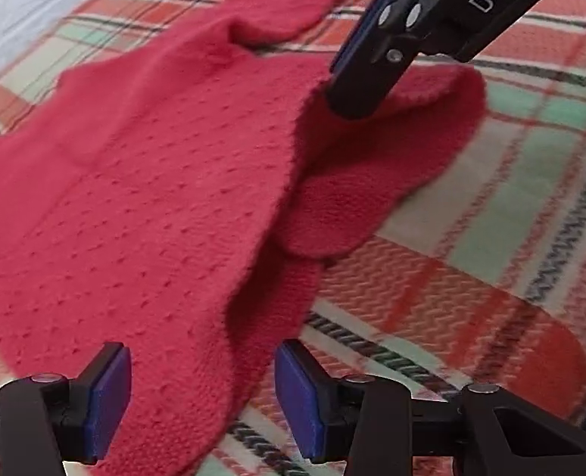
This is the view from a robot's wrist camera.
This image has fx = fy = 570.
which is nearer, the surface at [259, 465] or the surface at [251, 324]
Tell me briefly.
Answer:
The surface at [259, 465].
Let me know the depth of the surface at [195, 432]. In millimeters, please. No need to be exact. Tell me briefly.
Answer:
About 181 mm from the camera.
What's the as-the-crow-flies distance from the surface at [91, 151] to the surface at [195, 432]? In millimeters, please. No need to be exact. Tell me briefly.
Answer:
Looks like 210 mm.
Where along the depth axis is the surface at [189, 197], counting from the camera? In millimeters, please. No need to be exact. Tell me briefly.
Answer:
It's about 259 mm away.
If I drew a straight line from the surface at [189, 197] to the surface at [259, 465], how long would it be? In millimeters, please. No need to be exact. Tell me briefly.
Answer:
Approximately 133 mm.
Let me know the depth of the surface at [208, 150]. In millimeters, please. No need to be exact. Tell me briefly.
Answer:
It's about 284 mm away.
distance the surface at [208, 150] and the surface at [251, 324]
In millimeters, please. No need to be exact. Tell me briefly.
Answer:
That's roughly 114 mm.
